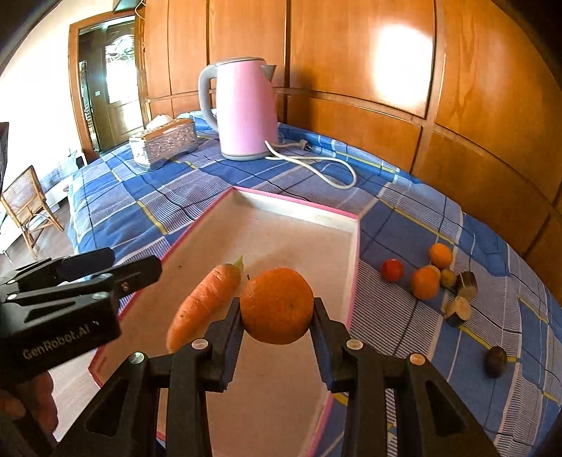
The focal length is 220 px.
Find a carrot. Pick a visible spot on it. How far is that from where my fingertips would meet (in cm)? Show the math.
Where the fingertips would meet: pixel (277, 305), depth ~ 12.9 cm
Carrot: pixel (221, 283), depth ~ 18.9 cm
Forward = object depth - fingertip depth = 18.9 - 12.9 = 6.0 cm
Right of the fingertips ~ -5.0 cm
Down from the fingertips ~ -0.3 cm
Total distance = sqrt(forward**2 + right**2 + down**2) = sqrt(6.0**2 + (-5.0)**2 + (-0.3)**2) = 7.8 cm
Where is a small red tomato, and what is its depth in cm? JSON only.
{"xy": [393, 269], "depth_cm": 22.5}
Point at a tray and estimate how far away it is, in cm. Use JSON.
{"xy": [272, 410], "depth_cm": 13.4}
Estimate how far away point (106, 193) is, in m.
0.392
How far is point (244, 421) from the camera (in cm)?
12.5
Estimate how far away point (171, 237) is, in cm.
27.1
